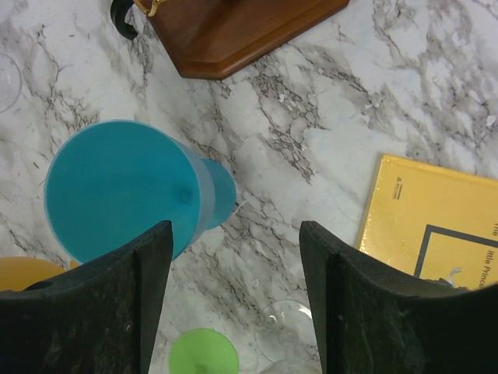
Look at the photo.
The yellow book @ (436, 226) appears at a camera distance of 28.6 cm.
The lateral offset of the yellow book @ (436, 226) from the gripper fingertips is 18.3 cm right.
